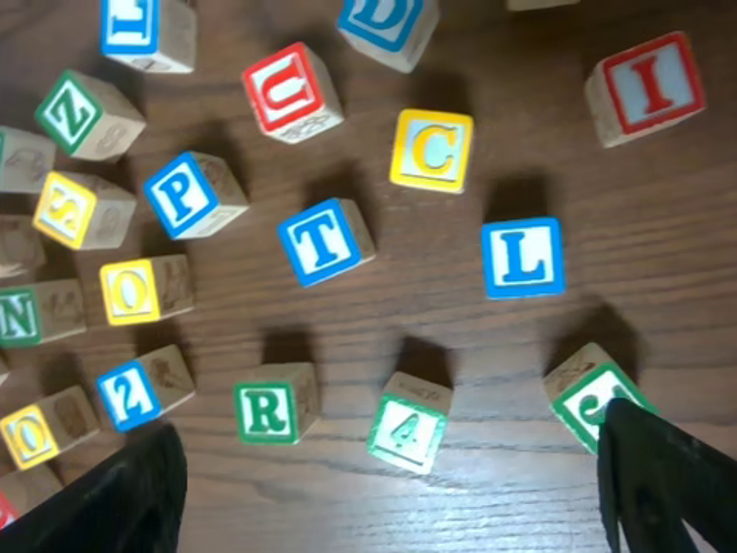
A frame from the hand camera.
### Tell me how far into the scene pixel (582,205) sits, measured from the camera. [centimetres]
About 21.5 centimetres.

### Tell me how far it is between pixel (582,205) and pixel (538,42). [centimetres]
It's about 7.3 centimetres.

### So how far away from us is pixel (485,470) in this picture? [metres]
Roughly 0.239 metres from the viewpoint.

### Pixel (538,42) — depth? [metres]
0.212 metres, roughly.

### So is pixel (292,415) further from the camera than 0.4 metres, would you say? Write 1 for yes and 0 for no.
0

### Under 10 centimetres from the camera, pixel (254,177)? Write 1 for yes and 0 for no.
0

